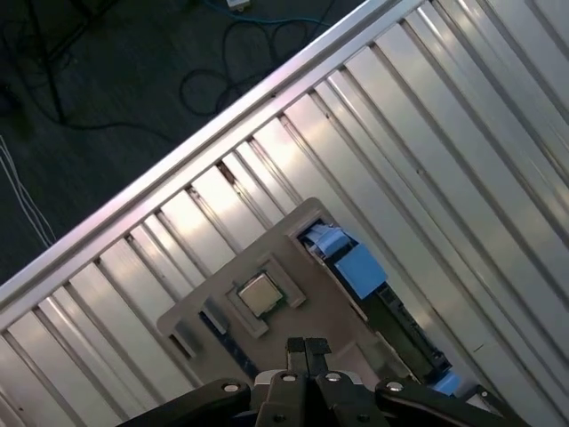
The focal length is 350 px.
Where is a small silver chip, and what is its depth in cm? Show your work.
Position in the image: (260, 294)
Opposite edges: (247, 306), (273, 283)
Size in pixels = sqrt((273 - 247)^2 + (306 - 283)^2) = 35 px
Physical size: about 3.4 cm
Distance from the camera = focal length * physical size / size in pixels = 350 * 3.4 / 35 = 34.0 cm
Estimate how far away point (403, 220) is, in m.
0.36
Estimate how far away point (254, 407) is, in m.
0.11
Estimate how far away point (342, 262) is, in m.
0.20
